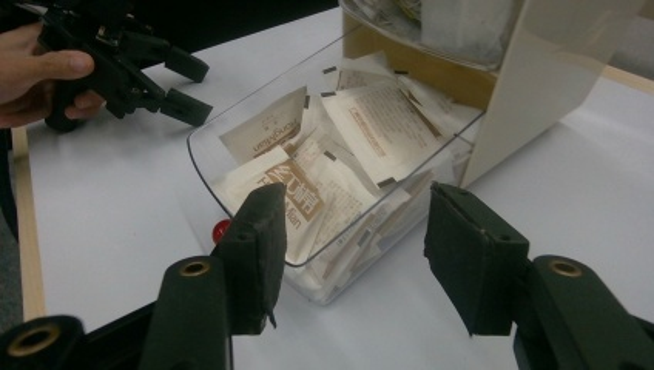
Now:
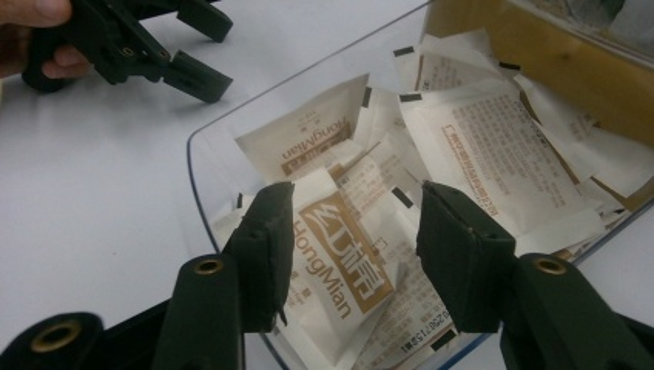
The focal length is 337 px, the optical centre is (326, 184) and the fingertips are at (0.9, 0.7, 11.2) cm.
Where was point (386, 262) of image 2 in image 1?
[321, 193]
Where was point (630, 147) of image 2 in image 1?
[471, 111]
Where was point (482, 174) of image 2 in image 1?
[375, 134]
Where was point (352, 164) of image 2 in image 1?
[299, 143]
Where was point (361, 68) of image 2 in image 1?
[301, 83]
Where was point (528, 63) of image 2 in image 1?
[413, 69]
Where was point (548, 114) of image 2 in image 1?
[423, 98]
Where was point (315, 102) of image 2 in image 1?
[272, 108]
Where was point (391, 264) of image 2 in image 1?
[323, 193]
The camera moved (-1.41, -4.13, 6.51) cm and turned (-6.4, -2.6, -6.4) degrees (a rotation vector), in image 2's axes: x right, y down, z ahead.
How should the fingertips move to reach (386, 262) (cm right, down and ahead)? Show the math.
Same point in image 1: (321, 193)
Lens distortion: small
Corrected for the turn = (321, 193) rotated by (6.4, 2.6, 6.4) degrees = (337, 156)
Shift in y = 156 - 262 = -106 px
Pixels from centre = 156 - 184 = -28 px
Depth = (focal length × move down - pixels from centre × move ahead) / shift = (337 × (-4.13) - (-28) × 6.51) / (-106) = (-1391.81 - (-182.28)) / (-106) = -1209.53 / (-106) = 11.4 cm
Right of the camera = (x - centre x) × depth / focal length = (386 - 326) × 11.4 / 337 = 2.0 cm
Down from the camera = (y - centre y) × depth / focal length = (262 - 184) × 11.4 / 337 = 2.6 cm
Offset = (right, down, depth) - fingertips = (2.0, 2.6, 11.4) - (0.9, 0.7, 11.2) = (1.1, 1.9, 0.2) cm
Would closing now pinch that exact spot? no
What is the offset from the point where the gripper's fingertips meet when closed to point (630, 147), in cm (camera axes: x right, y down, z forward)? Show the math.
Same point in image 1: (471, 111)
Lens distortion: small
Corrected for the turn = (471, 111) rotated by (6.4, 2.6, 6.4) degrees = (504, 87)
Shift in x = 504 - 630 = -126 px
Pixels from centre = 504 - 326 = 178 px
Depth = (focal length × move right - pixels from centre × move ahead) / shift = (337 × (-1.41) - 178 × 6.51) / (-126) = (-475.17 - 1158.78) / (-126) = -1633.95 / (-126) = 13.0 cm
Right of the camera ≈ 11.9 cm
Down from the camera ≈ -1.5 cm
Offset = (right, down, depth) - fingertips = (11.9, -1.5, 13.0) - (0.9, 0.7, 11.2) = (11.0, -2.2, 1.8) cm
Would closing now pinch that exact spot? no
